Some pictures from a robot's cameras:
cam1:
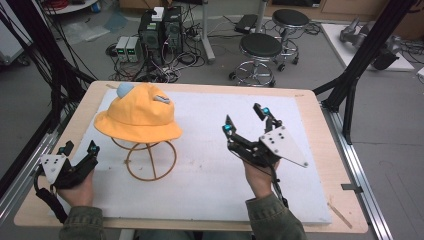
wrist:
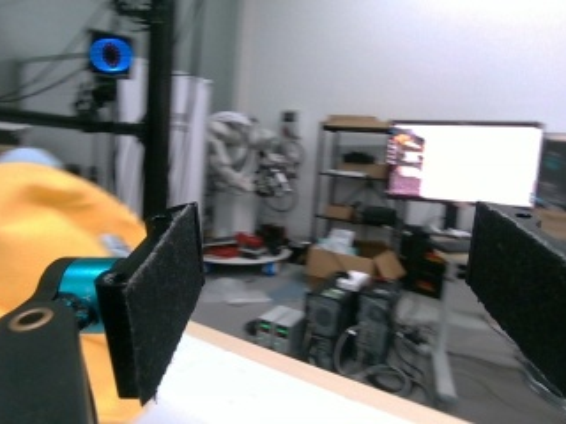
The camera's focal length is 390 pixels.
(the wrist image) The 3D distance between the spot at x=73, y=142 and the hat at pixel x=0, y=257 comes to 2.04 m.
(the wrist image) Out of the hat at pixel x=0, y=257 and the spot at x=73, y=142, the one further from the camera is the spot at x=73, y=142.
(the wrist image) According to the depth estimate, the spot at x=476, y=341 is 2.17 m from the camera.
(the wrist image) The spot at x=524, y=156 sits 1.57 m from the camera.
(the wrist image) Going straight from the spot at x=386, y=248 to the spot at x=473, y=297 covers 1.18 m.
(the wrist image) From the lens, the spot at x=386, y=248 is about 2.92 m away.
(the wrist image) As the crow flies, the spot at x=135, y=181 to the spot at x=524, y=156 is 1.59 m.
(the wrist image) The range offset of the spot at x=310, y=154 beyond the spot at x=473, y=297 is 1.80 m.
